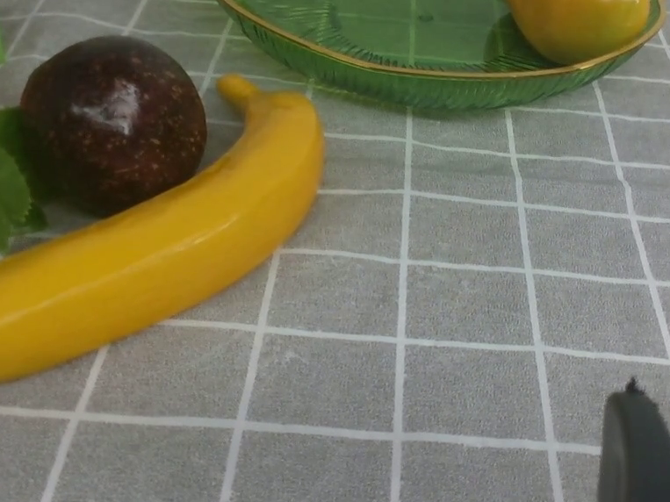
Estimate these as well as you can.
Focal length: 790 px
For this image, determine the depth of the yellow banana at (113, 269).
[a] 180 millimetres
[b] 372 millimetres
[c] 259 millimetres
[c]
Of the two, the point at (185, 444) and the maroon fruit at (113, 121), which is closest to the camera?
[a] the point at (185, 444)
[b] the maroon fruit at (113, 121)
[a]
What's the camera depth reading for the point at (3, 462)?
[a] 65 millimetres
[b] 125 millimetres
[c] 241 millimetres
[c]
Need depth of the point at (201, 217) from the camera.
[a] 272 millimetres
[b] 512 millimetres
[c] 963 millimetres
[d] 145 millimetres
[a]
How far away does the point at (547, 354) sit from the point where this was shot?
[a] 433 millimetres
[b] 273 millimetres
[b]
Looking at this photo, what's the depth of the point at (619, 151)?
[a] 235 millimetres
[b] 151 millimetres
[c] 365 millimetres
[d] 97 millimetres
[c]
